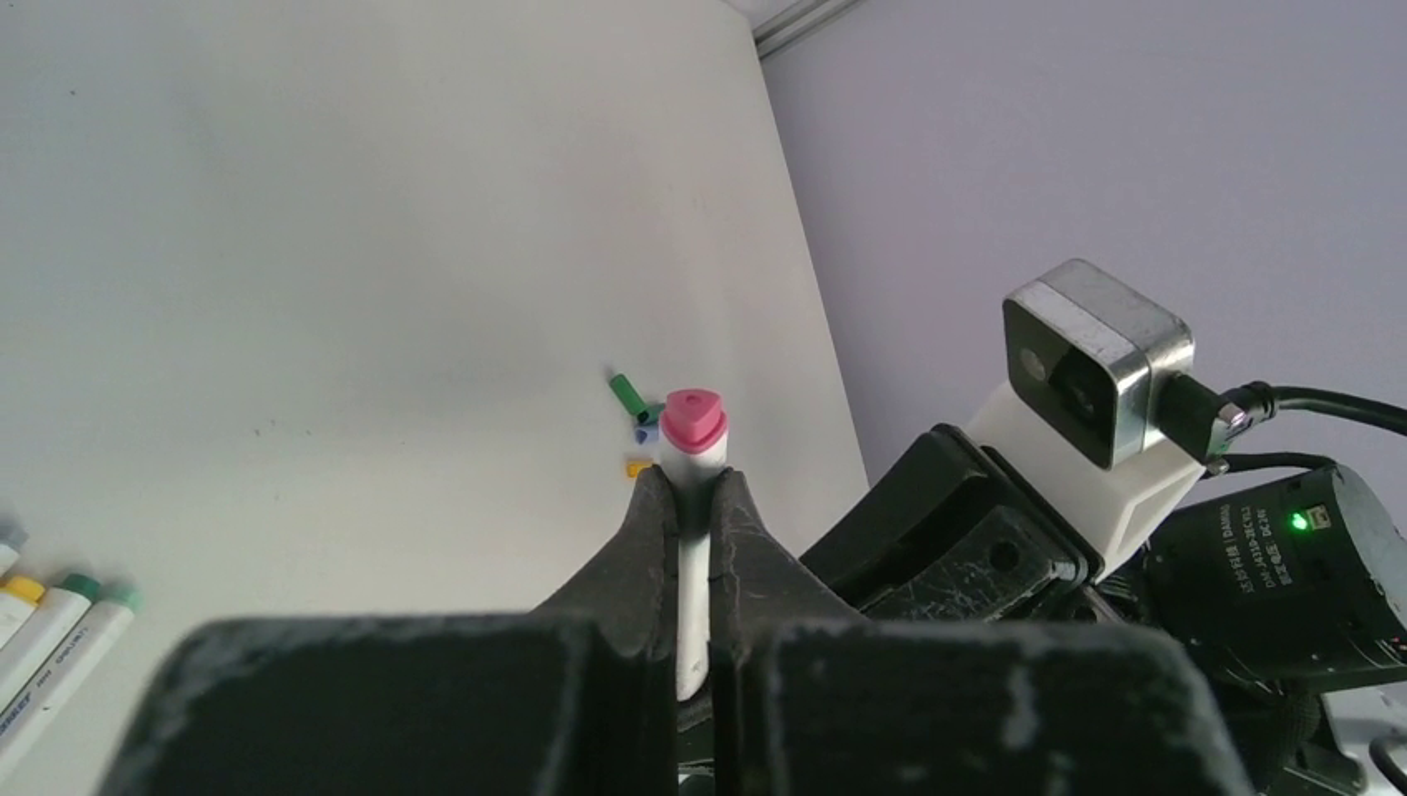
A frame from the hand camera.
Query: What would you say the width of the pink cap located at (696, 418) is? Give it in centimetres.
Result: 1.2 cm or so.
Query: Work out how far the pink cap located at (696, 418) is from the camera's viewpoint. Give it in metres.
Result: The depth is 0.126 m.
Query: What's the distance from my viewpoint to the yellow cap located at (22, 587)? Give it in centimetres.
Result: Maybe 23.6 cm.
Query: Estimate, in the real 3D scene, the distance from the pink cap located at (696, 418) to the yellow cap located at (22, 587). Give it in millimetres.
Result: I get 258 mm.
